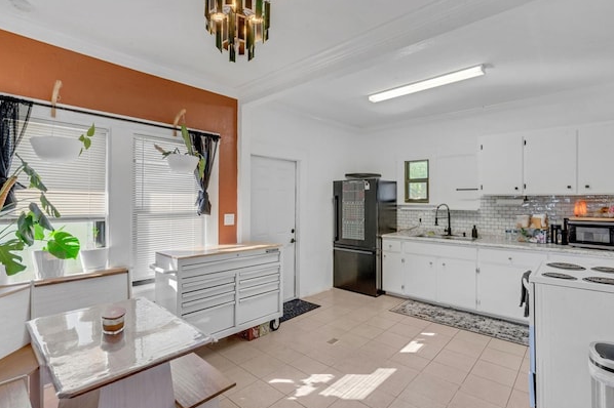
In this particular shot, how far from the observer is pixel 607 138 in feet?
10.9

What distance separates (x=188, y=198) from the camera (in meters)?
3.36

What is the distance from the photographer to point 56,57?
8.10ft

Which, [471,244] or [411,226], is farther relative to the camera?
[411,226]

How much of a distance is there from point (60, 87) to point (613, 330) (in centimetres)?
419

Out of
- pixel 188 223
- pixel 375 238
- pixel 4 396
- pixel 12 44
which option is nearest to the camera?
pixel 4 396

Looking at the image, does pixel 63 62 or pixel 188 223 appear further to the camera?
pixel 188 223

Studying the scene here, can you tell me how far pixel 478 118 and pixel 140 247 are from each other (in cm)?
457

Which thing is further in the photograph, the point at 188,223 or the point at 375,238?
the point at 375,238

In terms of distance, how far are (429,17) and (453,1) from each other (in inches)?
7.0

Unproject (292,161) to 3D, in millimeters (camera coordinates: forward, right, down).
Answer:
(4609, -219, -636)

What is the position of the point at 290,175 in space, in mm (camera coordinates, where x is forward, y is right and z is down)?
(4586, -248, -420)

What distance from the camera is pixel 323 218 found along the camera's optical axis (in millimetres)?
5069

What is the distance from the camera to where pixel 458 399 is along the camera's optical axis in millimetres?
2344

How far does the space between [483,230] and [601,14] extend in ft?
9.32

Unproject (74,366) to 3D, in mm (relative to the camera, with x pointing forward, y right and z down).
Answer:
(1202, -883, 617)

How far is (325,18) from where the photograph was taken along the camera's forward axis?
2249 mm

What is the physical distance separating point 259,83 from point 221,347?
281cm

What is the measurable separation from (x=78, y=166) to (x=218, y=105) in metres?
1.53

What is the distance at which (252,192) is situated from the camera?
410cm

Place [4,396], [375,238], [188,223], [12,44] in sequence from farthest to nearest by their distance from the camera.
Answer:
1. [375,238]
2. [188,223]
3. [12,44]
4. [4,396]

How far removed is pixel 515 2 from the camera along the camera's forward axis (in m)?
1.83

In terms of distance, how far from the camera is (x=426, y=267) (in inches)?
170
